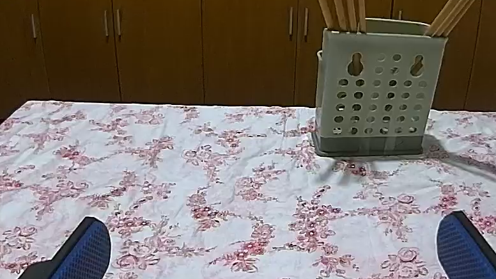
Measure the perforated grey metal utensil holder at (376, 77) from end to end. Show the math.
Actual span ≈ 15.8 cm
Edges: (374, 155), (384, 19)
Span in pixels = √((384 - 374)² + (155 - 19)²) = 136 px
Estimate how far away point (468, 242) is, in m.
0.091
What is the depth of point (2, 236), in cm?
28.0
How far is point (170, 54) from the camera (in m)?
1.595
